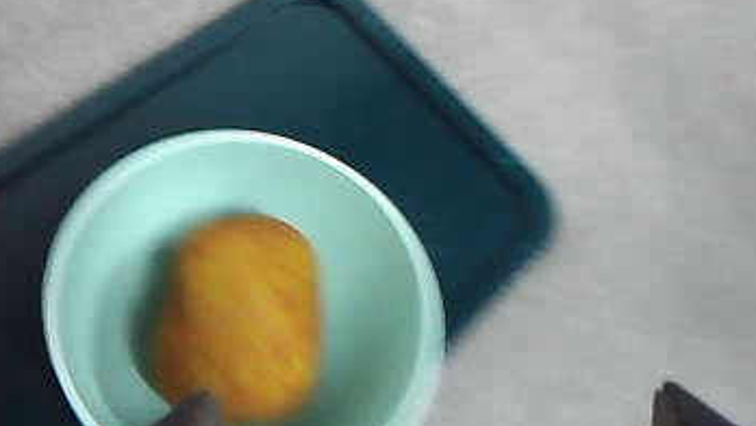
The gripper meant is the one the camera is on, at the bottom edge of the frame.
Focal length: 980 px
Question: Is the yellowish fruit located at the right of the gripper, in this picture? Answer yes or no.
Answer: No

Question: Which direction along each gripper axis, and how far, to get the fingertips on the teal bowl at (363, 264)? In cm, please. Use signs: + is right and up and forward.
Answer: -2.8, -8.1, 21.5

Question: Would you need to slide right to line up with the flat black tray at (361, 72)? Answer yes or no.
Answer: No

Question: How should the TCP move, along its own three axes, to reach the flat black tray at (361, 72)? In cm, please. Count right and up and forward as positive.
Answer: -3.6, -3.7, 31.9

